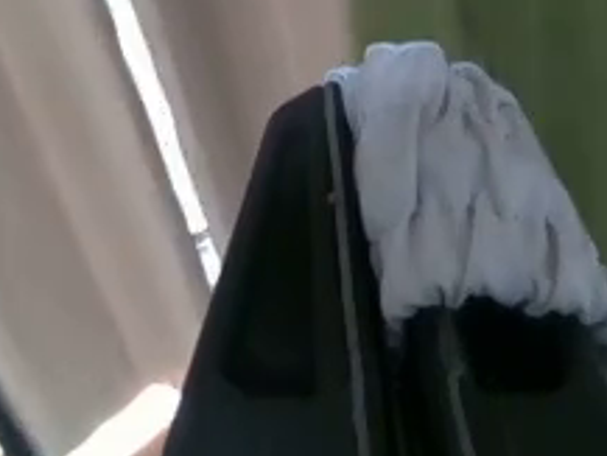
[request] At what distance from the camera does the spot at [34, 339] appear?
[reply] 0.862 m
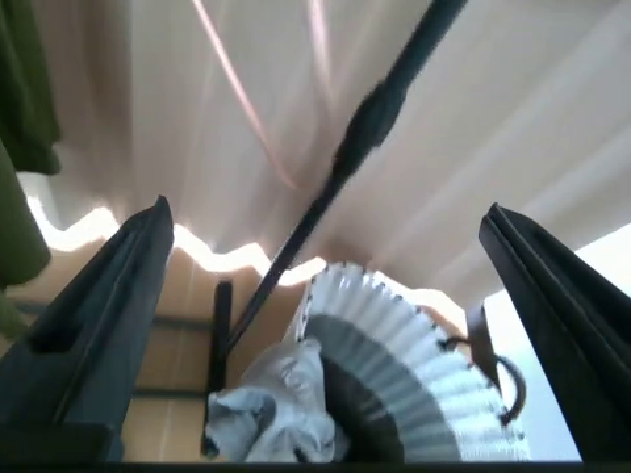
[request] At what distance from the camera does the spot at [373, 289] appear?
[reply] 0.676 m
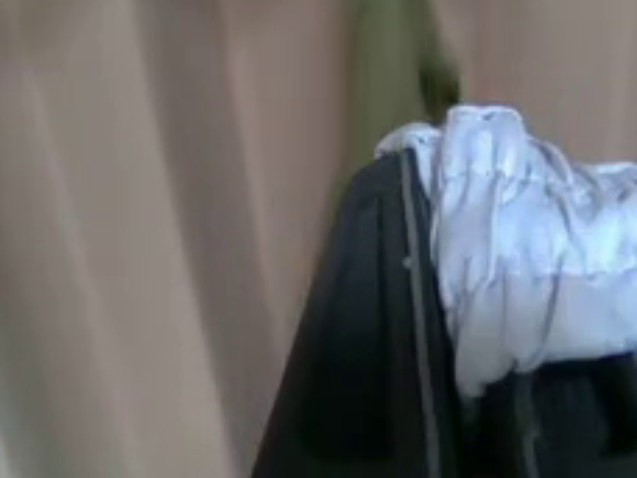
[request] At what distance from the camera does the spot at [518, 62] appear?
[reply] 0.690 m
